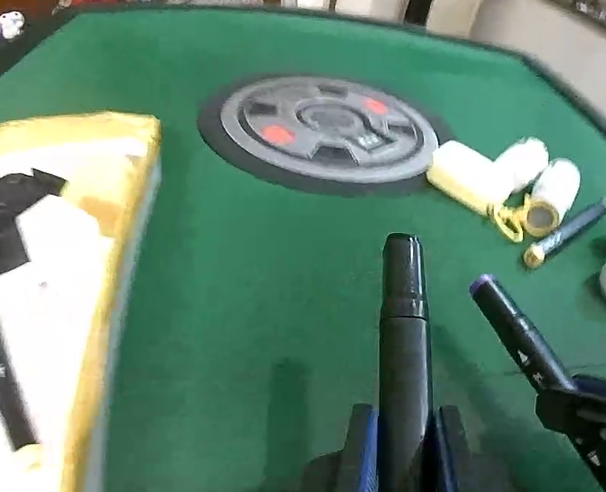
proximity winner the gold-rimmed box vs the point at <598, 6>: The gold-rimmed box
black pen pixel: <405, 322>
